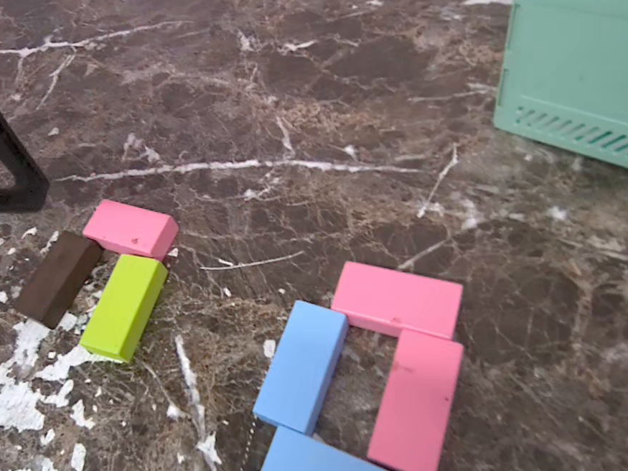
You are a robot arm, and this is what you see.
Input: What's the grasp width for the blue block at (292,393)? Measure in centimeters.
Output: about 3.1 centimeters
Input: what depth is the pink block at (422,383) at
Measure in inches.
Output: about 8.8 inches
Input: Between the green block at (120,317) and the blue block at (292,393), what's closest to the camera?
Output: the blue block
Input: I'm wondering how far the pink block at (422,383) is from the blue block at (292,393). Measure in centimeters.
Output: about 6.1 centimeters
